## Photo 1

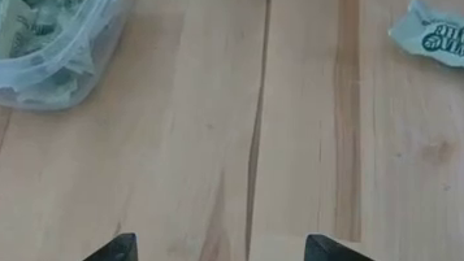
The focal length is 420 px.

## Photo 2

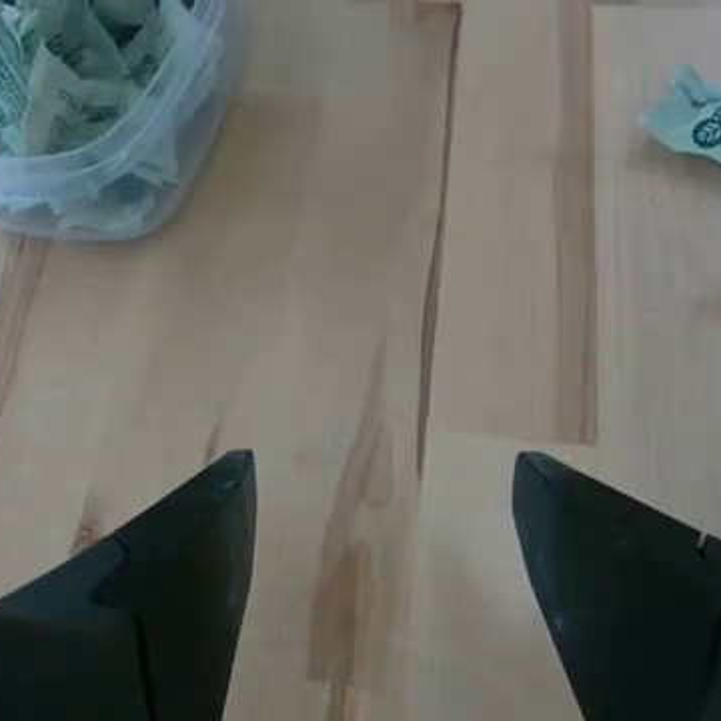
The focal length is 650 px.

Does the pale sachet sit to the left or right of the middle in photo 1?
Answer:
right
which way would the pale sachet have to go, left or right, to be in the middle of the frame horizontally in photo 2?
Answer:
left
